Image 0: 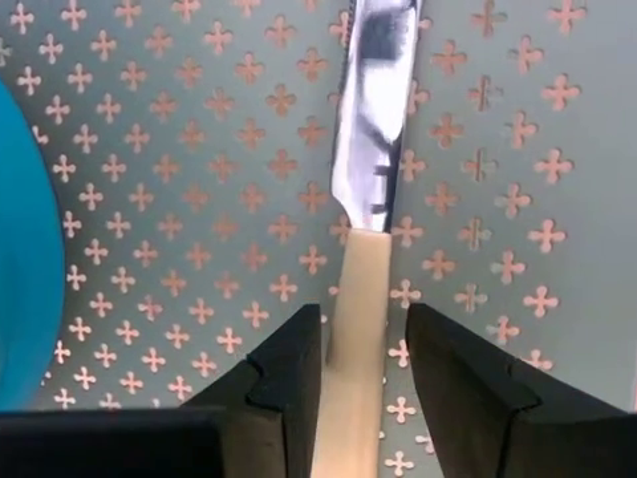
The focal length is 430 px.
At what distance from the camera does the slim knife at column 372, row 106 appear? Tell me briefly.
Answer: Roughly 9.3 centimetres from the viewpoint.
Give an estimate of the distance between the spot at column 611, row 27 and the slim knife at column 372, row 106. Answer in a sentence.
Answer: It's about 4.9 centimetres.
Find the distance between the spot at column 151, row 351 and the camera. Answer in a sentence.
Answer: I'd say 11.6 centimetres.
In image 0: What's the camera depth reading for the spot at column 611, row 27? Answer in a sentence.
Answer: The camera is 8.4 centimetres from the spot at column 611, row 27.
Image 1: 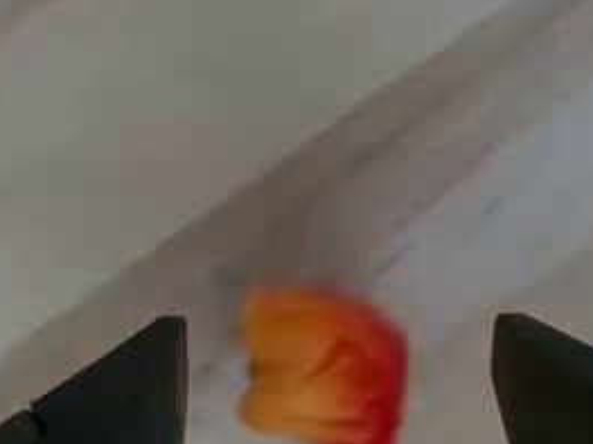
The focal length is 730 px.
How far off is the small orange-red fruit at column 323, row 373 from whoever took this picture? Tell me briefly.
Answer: 11.5 centimetres, roughly.
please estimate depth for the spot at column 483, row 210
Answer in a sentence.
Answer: It's roughly 13.4 centimetres from the lens.
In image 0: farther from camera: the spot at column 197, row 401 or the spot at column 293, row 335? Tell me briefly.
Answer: The spot at column 293, row 335.
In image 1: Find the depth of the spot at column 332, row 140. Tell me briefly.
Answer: About 12.5 centimetres.
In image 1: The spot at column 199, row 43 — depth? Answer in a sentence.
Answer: That's 11.7 centimetres.
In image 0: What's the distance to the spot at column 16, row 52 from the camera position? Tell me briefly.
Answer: Estimated at 10.8 centimetres.
